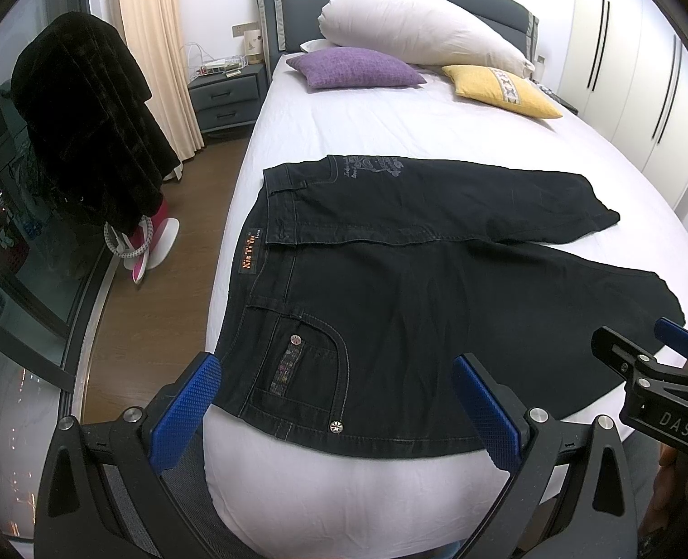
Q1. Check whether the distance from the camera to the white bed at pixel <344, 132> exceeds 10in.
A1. Yes

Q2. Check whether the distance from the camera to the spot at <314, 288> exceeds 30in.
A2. No

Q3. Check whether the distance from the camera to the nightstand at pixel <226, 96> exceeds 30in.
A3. Yes

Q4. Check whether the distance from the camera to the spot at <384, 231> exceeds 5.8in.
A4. Yes

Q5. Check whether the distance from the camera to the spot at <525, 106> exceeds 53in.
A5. No

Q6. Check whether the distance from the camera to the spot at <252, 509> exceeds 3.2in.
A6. Yes

